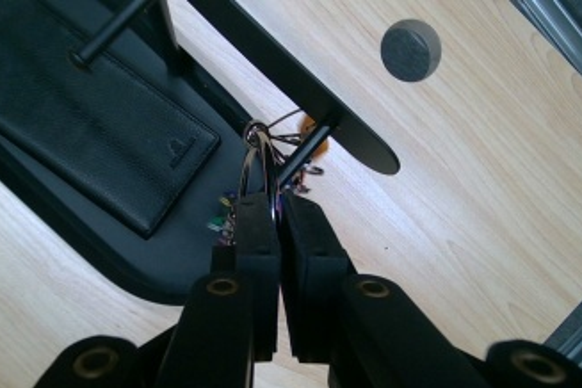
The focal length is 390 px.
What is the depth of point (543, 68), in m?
0.314
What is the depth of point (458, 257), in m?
0.318
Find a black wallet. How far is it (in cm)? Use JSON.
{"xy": [114, 137], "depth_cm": 27.6}
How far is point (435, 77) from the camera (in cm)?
30.9
